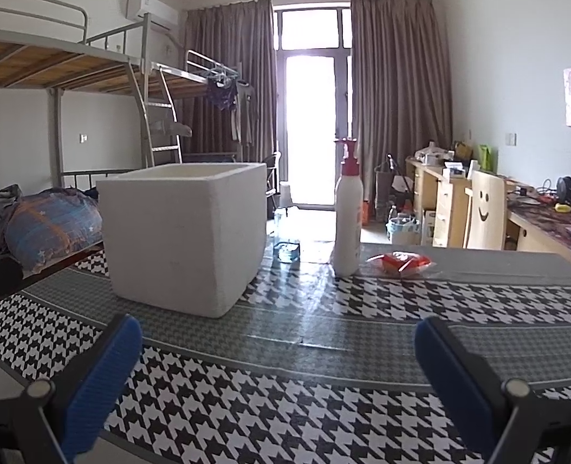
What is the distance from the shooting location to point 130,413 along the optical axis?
212 mm

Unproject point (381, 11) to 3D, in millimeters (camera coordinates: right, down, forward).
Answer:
(1154, -2597, 3182)

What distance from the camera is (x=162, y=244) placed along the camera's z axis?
349mm

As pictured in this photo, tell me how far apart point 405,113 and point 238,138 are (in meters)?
1.94

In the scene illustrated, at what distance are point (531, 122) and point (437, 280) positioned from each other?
1.83m

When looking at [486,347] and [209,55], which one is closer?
[486,347]

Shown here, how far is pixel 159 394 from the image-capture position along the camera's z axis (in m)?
0.24

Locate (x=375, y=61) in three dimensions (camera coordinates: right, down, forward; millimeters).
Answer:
(1056, -1963, 3379)

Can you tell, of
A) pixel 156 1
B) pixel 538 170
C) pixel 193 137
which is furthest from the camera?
pixel 193 137

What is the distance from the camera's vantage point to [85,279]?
44.1cm

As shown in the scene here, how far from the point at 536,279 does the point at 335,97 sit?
3.74 m

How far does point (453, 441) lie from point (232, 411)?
0.17 metres

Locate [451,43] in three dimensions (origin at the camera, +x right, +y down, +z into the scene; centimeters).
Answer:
(190.2, -212.0, 297.0)

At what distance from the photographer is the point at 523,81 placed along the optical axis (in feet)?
5.09

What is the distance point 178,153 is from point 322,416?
221.5cm

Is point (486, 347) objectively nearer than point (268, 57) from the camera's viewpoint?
Yes

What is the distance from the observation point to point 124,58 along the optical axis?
165.9 centimetres

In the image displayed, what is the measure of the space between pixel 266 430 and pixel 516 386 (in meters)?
0.19

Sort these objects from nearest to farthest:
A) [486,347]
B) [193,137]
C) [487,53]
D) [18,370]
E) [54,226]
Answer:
[18,370]
[486,347]
[54,226]
[487,53]
[193,137]

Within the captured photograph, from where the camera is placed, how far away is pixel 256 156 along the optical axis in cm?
391.0

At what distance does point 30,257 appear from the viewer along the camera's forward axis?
1.08 m

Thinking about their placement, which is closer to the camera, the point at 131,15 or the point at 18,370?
the point at 18,370

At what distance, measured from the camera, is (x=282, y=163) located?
399.0 centimetres
